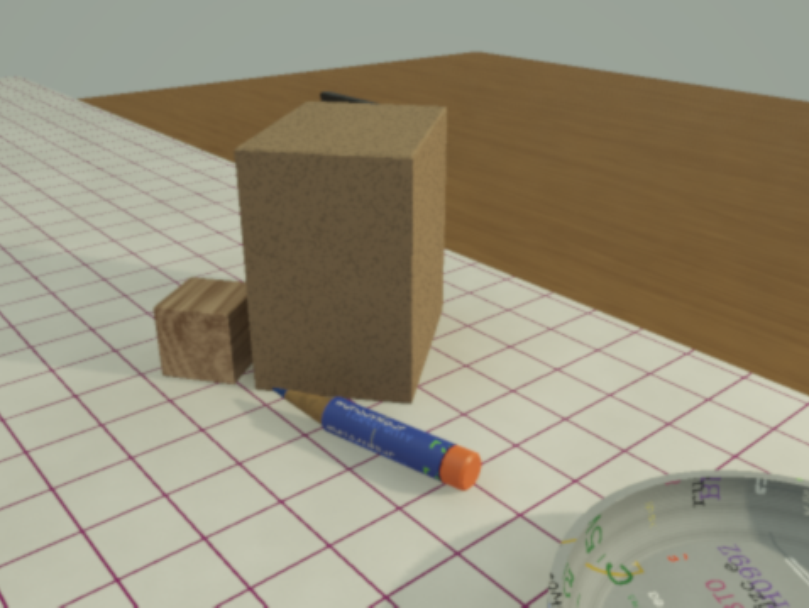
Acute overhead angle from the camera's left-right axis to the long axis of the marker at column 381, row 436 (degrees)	36
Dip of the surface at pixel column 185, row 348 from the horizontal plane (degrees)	90
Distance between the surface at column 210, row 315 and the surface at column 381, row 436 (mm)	87
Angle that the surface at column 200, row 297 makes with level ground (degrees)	0
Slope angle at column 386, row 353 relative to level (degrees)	90
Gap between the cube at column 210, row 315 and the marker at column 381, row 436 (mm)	22
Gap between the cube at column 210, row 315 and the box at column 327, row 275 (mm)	8
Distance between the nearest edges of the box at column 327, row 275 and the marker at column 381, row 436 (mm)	7
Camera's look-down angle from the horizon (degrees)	25
